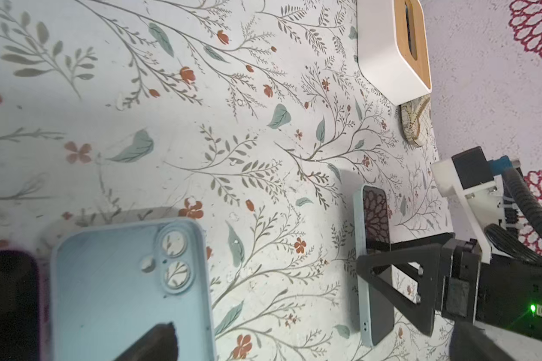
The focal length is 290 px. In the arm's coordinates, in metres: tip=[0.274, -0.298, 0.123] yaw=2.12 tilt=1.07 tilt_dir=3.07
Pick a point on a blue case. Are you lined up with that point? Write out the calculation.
Blue case: pixel (128, 272)
Spot straight below the gripper: (162, 316)
Error right in the image ≈ -0.021 m
Error up in the image ≈ 0.022 m
Image right, in the arm's axes = (cos(yaw), sin(yaw)) = (cos(2.12), sin(2.12)) = (-0.522, 0.853)
Image up, in the arm's axes = (-sin(yaw), cos(yaw)) = (-0.853, -0.522)
Move = error right * image right + error up * image up = -0.021 * (-0.522, 0.853) + 0.022 * (-0.853, -0.522) = (-0.008, -0.029) m
Goal = tip + move = (0.274, -0.298) + (-0.008, -0.029) = (0.266, -0.327) m
Length of the move = sqrt((-0.008)^2 + (-0.029)^2) = 0.030 m
Lined up (within 0.02 m)? 0.030 >= 0.02, so no
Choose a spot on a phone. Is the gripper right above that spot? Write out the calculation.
Phone: pixel (376, 312)
Spot straight below the gripper: (162, 316)
Error right in the image ≈ 0.202 m
Error up in the image ≈ -0.011 m
Image right, in the arm's axes = (cos(yaw), sin(yaw)) = (cos(2.12), sin(2.12)) = (-0.522, 0.853)
Image up, in the arm's axes = (-sin(yaw), cos(yaw)) = (-0.853, -0.522)
Move = error right * image right + error up * image up = 0.202 * (-0.522, 0.853) + (-0.011) * (-0.853, -0.522) = (-0.096, 0.178) m
Goal = tip + move = (0.274, -0.298) + (-0.096, 0.178) = (0.178, -0.120) m
Length of the move = sqrt((-0.096)^2 + 0.178^2) = 0.202 m
Lined up (within 0.02 m)? 0.202 >= 0.02, so no
